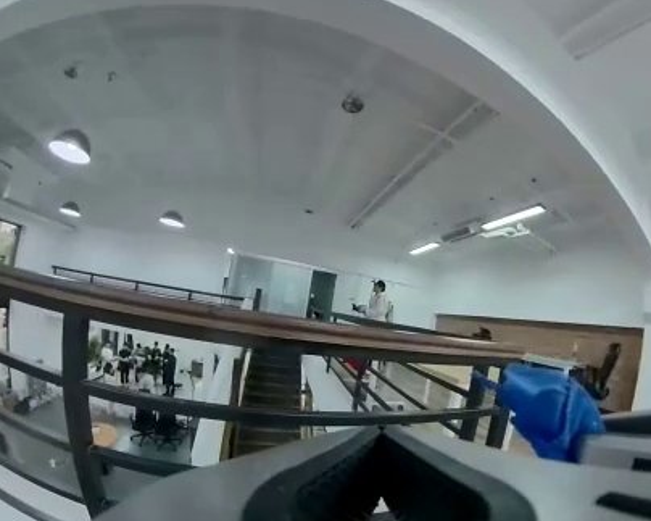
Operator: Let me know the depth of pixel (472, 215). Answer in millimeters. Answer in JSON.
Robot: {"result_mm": 4447}
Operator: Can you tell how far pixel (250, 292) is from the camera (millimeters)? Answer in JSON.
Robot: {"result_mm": 8039}
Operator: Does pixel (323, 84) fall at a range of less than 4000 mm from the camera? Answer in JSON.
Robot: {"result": true}
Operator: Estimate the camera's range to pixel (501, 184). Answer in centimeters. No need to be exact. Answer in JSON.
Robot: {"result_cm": 326}
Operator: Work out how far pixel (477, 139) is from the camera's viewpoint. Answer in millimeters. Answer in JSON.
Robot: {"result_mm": 2683}
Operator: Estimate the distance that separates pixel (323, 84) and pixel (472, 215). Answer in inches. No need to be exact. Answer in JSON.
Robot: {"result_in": 144}
